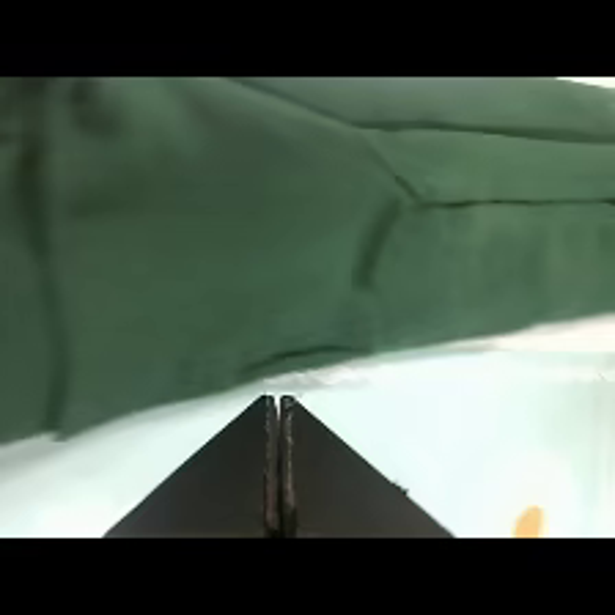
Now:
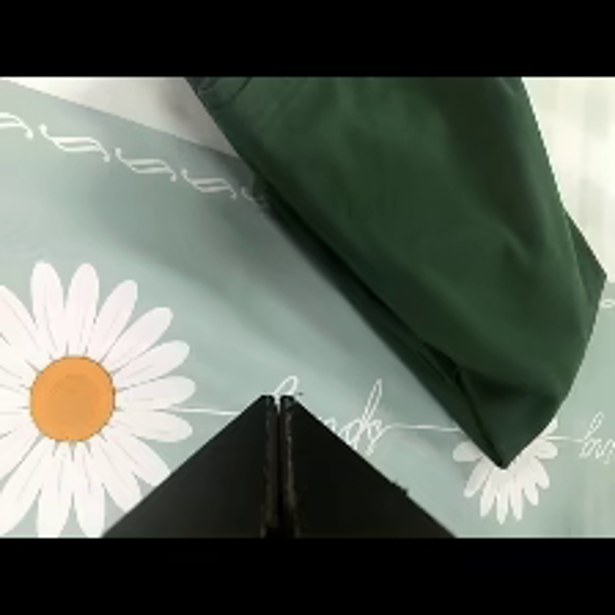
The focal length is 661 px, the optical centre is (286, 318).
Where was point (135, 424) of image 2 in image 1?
out of view
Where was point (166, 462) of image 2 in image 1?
out of view
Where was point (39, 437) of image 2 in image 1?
out of view
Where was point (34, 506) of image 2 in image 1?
out of view
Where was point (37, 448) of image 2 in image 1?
out of view
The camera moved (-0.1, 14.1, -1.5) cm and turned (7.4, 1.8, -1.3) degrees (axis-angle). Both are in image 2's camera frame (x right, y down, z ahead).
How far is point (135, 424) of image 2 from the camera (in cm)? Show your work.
In image 1: out of view, so can't triangulate
Depth by eye ≈ 30.5 cm
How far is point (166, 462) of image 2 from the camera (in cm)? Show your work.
In image 1: out of view, so can't triangulate
Depth by eye ≈ 31.2 cm
